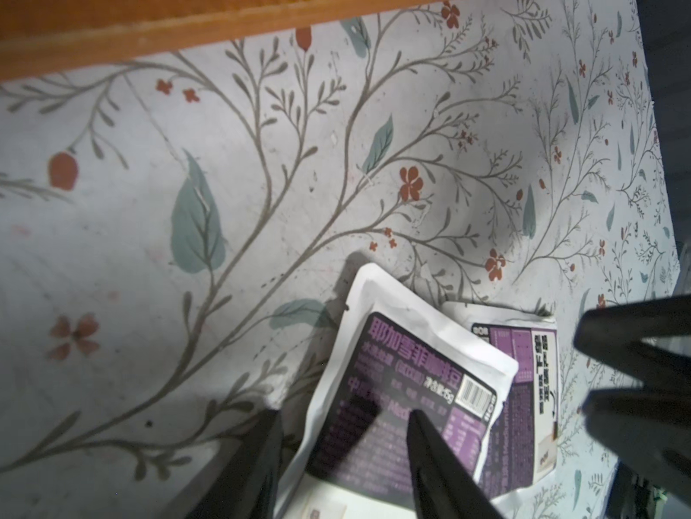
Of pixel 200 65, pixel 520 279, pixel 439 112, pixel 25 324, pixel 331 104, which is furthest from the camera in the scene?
pixel 520 279

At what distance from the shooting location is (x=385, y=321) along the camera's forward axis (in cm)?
11.7

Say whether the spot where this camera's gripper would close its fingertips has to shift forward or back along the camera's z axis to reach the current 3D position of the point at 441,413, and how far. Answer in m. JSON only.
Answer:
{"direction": "forward", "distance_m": 0.029}

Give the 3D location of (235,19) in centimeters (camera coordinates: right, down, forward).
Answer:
(-3.5, -7.1, 9.1)

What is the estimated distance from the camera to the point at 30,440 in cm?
6.6

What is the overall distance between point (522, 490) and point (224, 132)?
0.755 feet

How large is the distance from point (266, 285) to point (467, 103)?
13.9 centimetres

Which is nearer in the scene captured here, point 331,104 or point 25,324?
point 25,324

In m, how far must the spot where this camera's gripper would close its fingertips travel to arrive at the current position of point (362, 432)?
0.018

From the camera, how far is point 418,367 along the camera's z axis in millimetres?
121

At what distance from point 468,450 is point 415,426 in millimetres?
66

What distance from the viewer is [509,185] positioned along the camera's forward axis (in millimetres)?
178

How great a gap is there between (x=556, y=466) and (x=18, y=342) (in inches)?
11.26

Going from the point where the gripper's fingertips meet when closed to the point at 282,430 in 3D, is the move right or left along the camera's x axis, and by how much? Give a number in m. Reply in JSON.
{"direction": "left", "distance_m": 0.020}

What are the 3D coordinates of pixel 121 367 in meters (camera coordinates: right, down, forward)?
(-0.059, 0.027, 0.075)

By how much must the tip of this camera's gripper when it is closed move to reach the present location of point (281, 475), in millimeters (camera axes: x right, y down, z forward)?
(-21, 18, 3)

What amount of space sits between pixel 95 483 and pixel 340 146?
0.119 metres

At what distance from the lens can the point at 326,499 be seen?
102 mm

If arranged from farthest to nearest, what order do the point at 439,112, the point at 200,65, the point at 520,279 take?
the point at 520,279
the point at 439,112
the point at 200,65

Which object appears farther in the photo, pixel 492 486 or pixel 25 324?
pixel 492 486

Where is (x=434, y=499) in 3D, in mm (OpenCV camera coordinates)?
(22, 55, 71)

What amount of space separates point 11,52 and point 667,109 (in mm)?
605

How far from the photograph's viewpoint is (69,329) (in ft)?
0.229

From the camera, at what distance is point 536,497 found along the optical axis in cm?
19.2

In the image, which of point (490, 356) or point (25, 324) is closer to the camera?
point (25, 324)

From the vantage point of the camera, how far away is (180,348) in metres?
0.083

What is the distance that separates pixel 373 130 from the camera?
12.2cm
